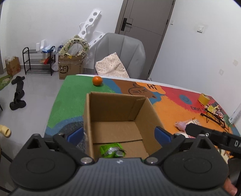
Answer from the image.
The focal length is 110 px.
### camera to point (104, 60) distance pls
Roughly 0.964 meters.

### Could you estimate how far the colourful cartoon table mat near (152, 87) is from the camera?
The depth is 0.580 meters.

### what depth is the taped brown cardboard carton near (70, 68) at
Roughly 1.567 meters from the viewpoint.

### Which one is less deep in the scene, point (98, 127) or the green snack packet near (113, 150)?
The green snack packet near (113, 150) is closest.

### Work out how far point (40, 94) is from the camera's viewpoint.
It's 1.301 meters away.

